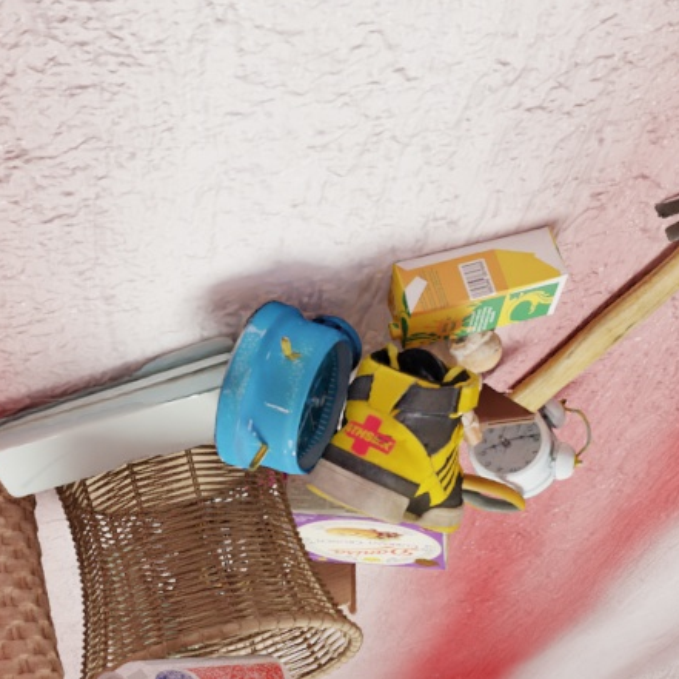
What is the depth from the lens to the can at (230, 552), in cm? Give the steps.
Opposite edges: (136, 563), (301, 558)
Physical size parallel to the image plane: about 15.4 cm
Size in the image = sqrt((301 - 136)^2 + (563 - 558)^2) = 165 px
Focal length: about 1410 px
Distance from the camera = focal length * physical size / size in the image = 1410 * 15.4 / 165 = 131.6 cm
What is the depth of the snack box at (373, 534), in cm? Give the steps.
Opposite edges: (290, 508), (445, 565)
Physical size parallel to the image plane: about 15.1 cm
Size in the image = sqrt((445 - 290)^2 + (565 - 508)^2) = 165 px
Distance from the camera = focal length * physical size / size in the image = 1410 * 15.1 / 165 = 129.0 cm
